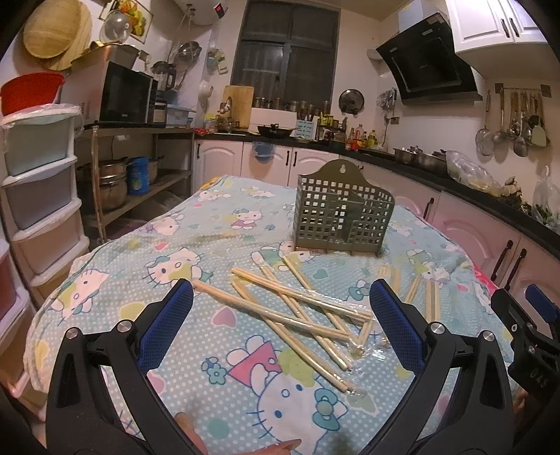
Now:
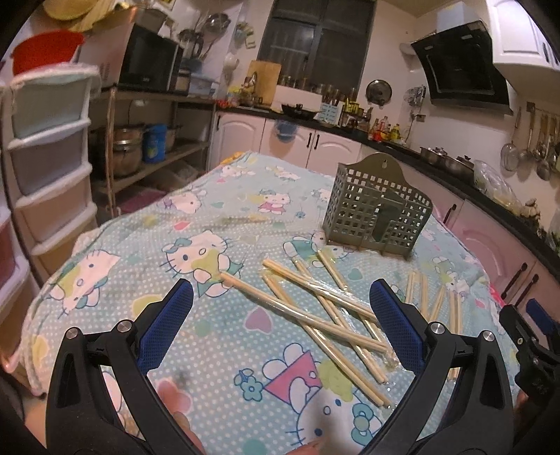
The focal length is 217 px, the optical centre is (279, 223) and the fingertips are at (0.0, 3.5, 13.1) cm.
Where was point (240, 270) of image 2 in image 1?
[211, 278]
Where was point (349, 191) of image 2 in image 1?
[306, 198]
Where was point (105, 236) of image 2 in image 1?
[96, 258]
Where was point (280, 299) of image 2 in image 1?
[245, 299]
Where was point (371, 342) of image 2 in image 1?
[334, 332]
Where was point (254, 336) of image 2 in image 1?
[220, 330]
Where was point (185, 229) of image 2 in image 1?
[164, 248]
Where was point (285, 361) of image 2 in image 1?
[247, 350]
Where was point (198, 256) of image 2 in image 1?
[174, 268]
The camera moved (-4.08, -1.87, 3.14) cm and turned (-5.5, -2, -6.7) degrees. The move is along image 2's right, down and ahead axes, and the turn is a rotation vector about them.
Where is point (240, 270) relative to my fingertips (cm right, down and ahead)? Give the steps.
Match in image 1: (211, 278)
Lens distortion: too large to triangulate
Depth by eye ≈ 24.1 cm
Right of the camera ≈ -4.4 cm
Down from the camera ≈ 5.4 cm
Offset = (right, down, depth) - fingertips = (-4.4, 5.4, 24.1) - (0.0, 3.5, 13.1) = (-4.4, 1.9, 11.0) cm
If I closed now, would that point be between the fingertips? no
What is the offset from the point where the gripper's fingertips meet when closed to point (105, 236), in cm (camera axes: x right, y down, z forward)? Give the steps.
Match in image 1: (96, 258)
Lens distortion: too large to triangulate
Depth by eye ≈ 21.2 cm
Right of the camera ≈ -22.5 cm
Down from the camera ≈ 1.8 cm
Offset = (right, down, depth) - fingertips = (-22.5, 1.8, 21.2) - (0.0, 3.5, 13.1) = (-22.5, -1.7, 8.1) cm
If I closed now, would that point be between the fingertips? no
